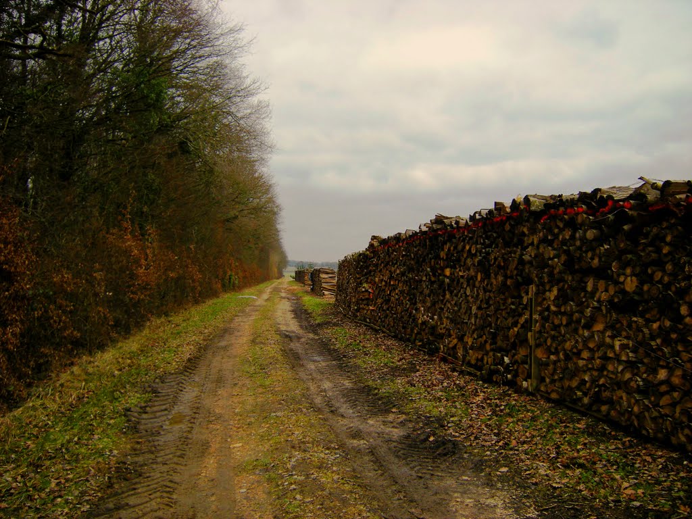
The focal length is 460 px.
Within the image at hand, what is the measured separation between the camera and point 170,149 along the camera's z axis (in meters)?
17.5

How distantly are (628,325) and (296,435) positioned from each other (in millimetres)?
3735

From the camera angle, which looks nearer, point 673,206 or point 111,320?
point 673,206

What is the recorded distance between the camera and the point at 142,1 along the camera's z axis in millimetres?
12266

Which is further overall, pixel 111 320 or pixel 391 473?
pixel 111 320

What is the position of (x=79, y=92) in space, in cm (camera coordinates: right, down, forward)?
(-624, -392, 1078)

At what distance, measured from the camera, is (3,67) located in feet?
29.0

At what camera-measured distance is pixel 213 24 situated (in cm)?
1611

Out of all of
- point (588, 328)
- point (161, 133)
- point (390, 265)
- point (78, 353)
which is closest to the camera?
point (588, 328)

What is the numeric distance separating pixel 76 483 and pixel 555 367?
5343 millimetres

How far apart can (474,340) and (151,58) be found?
40.2ft

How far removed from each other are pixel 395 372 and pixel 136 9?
36.9 feet

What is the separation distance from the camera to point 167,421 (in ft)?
19.6

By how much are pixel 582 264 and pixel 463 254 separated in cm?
304

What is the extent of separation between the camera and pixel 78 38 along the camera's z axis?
11328mm

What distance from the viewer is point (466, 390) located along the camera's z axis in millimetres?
6801

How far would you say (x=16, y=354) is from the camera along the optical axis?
24.8 feet

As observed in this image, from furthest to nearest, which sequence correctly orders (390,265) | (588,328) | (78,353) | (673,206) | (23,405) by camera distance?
(390,265) → (78,353) → (23,405) → (588,328) → (673,206)

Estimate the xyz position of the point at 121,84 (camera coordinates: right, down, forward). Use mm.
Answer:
(-6273, -4891, 12891)

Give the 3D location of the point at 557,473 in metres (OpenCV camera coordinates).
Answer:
(1.90, 1.92, 4.13)

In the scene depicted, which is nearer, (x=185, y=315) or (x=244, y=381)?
(x=244, y=381)

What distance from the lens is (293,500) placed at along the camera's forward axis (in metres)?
3.84

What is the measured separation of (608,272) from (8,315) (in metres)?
8.51
